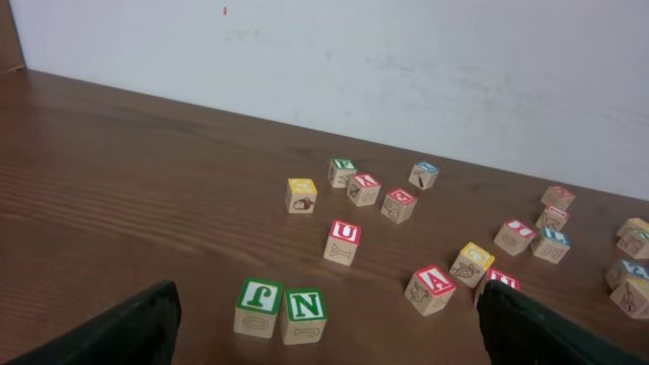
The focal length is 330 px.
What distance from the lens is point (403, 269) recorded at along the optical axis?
34.7cm

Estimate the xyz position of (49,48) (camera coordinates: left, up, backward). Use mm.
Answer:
(472, 229, -554)

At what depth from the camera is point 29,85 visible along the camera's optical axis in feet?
1.734

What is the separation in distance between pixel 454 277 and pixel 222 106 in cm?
46.7

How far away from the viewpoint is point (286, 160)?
0.489 m

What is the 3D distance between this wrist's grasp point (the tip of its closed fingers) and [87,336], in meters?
0.056

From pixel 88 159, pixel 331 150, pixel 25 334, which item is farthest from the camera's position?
pixel 331 150

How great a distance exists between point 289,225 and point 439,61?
371mm

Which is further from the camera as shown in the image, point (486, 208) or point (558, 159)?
point (558, 159)

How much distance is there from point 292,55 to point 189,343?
0.445 m

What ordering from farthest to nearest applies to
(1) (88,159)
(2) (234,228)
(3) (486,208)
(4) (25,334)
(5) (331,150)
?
(5) (331,150)
(3) (486,208)
(1) (88,159)
(2) (234,228)
(4) (25,334)

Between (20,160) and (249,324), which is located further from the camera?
(20,160)

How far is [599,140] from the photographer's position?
1.938 ft

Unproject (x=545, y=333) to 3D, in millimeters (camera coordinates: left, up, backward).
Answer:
(-44, -30, -65)

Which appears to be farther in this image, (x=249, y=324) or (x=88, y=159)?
(x=88, y=159)

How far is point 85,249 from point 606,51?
29.24 inches

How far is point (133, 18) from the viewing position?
0.521 meters

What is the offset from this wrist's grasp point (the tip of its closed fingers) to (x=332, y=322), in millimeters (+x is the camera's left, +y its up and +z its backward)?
(-5, -84, -181)

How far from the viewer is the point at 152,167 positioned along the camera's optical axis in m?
0.408

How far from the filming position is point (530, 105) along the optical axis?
0.564m

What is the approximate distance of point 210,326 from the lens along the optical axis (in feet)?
0.826

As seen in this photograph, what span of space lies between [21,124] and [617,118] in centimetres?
92.0

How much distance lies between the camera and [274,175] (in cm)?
44.8

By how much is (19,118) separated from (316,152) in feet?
1.351

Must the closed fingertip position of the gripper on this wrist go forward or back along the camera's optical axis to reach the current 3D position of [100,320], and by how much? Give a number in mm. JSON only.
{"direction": "back", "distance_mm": 26}

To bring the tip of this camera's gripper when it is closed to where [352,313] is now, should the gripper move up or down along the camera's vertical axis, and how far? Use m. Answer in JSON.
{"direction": "down", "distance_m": 0.081}

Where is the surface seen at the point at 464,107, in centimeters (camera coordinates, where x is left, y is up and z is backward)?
(-23.9, 13.0, -57.1)
